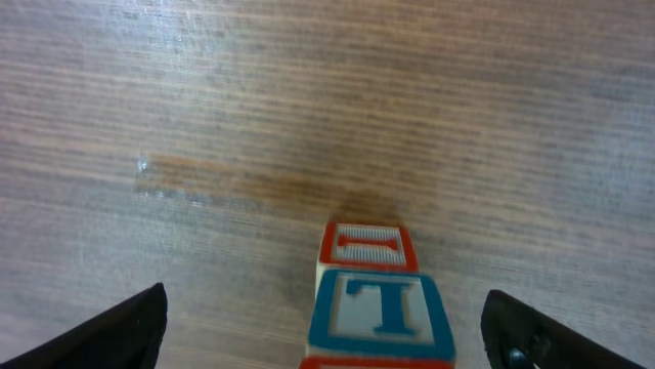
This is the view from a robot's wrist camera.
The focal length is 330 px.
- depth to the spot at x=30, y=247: 5.7 inches
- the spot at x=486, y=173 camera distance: 4.4 inches
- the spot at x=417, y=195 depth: 4.6 inches
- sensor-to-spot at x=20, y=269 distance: 5.9 inches
